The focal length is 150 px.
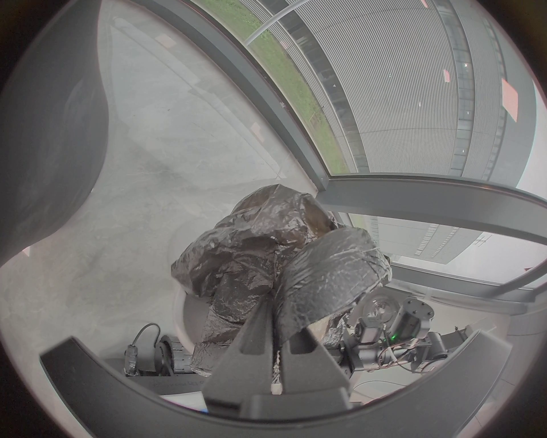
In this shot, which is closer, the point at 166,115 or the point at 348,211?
the point at 166,115

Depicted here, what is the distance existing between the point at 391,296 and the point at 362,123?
2.116 m

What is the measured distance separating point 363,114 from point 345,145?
141 mm

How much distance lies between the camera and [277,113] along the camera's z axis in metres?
0.416

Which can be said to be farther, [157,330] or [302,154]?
[302,154]

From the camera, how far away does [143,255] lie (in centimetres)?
25.9

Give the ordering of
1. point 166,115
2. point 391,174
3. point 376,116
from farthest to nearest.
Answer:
point 391,174
point 376,116
point 166,115

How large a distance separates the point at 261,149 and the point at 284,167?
118 millimetres

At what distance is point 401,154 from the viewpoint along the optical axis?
39.9cm

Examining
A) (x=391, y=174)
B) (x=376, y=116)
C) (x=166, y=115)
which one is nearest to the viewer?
(x=166, y=115)

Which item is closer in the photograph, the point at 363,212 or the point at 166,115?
the point at 166,115

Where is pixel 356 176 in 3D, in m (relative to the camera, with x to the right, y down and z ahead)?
(0.367, -0.193, 0.599)

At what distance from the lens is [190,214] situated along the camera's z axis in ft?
1.083

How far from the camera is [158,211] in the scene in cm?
27.7

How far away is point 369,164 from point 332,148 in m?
0.169

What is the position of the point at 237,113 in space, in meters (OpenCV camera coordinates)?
(-0.109, -0.309, 0.370)

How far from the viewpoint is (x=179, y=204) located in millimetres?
310

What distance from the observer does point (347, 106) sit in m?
0.372

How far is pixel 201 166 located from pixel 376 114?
0.536 metres

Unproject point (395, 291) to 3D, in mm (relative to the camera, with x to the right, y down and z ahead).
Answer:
(1583, 946, 1490)

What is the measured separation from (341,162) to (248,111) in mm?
432

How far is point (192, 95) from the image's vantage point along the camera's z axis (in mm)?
274

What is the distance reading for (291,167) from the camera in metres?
0.552
